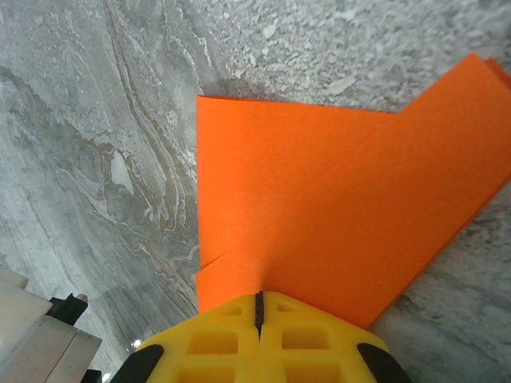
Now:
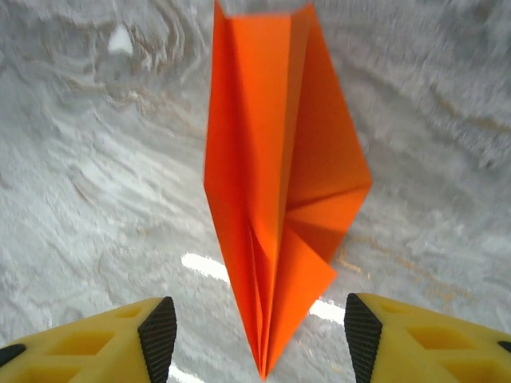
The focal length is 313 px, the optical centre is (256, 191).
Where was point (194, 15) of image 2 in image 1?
[192, 164]
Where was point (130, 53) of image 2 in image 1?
[132, 194]
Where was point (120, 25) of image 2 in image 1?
[117, 154]
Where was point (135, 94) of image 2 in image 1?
[145, 250]
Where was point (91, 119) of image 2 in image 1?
[113, 254]
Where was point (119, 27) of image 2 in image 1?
[116, 156]
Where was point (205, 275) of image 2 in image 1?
out of view
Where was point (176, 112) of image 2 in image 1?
[188, 296]
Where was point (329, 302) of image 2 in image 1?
out of view
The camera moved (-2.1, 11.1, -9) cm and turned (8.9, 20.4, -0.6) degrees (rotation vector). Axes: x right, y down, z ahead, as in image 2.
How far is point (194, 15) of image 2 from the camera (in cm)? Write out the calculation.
Match in image 1: (192, 164)
Lens distortion: small
Corrected for the turn = (192, 164) rotated by (-8.9, -20.4, 0.6) degrees = (61, 211)
Disparity in y = 211 - 15 = 196 px
Pixels from centre = 211 - 191 = 20 px
Depth = (focal length * move down - pixels from centre * move ahead) / disparity = (313 * 11.1 - 20 * (-9)) / 196 = (3474.3 - (-180)) / 196 = 3654.3 / 196 = 18.6 cm
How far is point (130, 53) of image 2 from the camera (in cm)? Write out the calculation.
Match in image 1: (132, 194)
Lens distortion: small
Corrected for the turn = (132, 194) rotated by (-8.9, -20.4, 0.6) degrees = (-30, 248)
Disparity in y = 248 - 53 = 195 px
Pixels from centre = 248 - 191 = 57 px
Depth = (focal length * move down - pixels from centre * move ahead) / disparity = (313 * 11.1 - 57 * (-9)) / 195 = (3474.3 - (-513)) / 195 = 3987.3 / 195 = 20.4 cm
